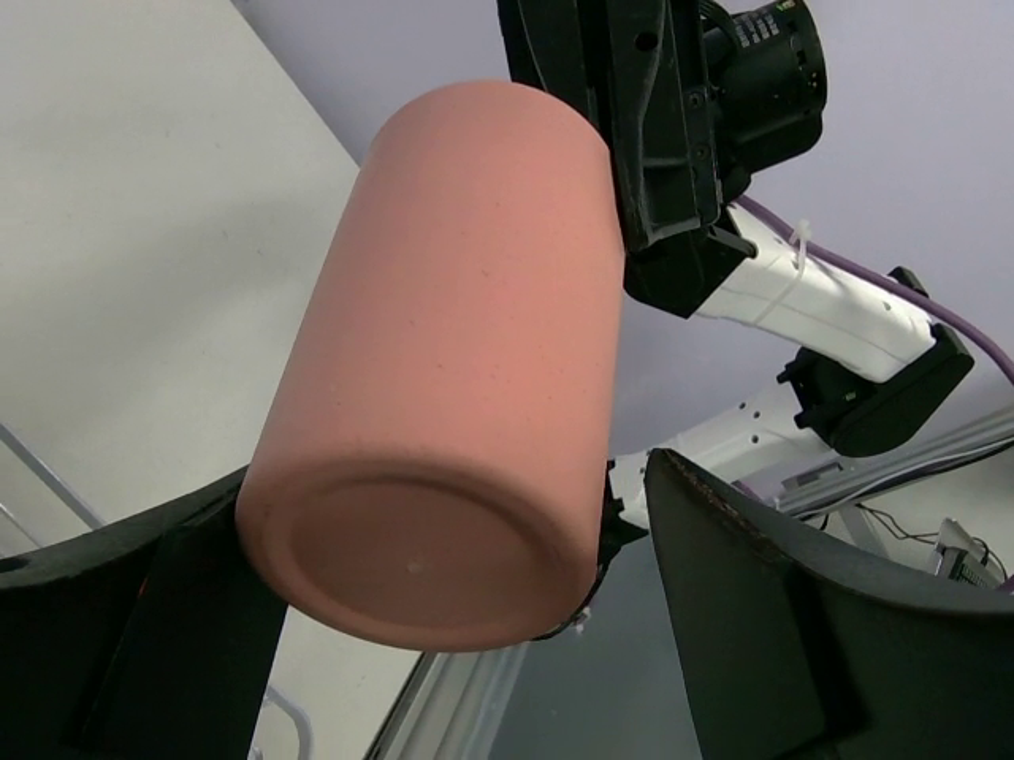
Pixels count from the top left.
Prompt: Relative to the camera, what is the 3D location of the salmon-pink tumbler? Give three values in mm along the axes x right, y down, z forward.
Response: (-13, 19, 93)

